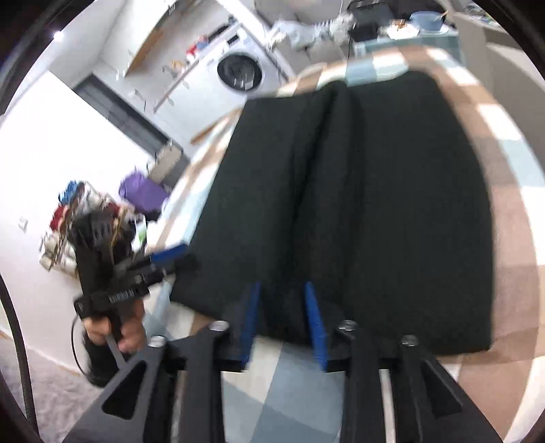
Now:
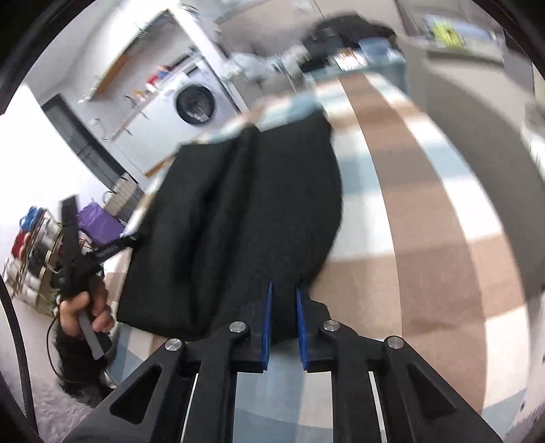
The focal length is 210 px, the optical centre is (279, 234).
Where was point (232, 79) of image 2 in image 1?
[276, 47]
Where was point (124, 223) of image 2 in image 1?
[170, 190]
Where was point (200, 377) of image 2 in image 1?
on the gripper
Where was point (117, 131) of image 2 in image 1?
[159, 102]
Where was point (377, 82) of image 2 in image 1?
[439, 55]
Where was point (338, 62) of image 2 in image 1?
[388, 34]
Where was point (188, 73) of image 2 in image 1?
[229, 42]
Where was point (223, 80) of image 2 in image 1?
[267, 48]
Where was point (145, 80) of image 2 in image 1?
[183, 51]
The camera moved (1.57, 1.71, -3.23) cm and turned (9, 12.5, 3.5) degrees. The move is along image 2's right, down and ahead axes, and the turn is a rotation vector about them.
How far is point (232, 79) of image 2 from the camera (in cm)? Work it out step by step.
In image 1: (276, 47)
Lens distortion: too large to triangulate
Depth ≈ 179.6 cm
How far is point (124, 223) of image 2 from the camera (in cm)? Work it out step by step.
In image 1: (170, 190)
Lens distortion: too large to triangulate
Depth ≈ 165.4 cm
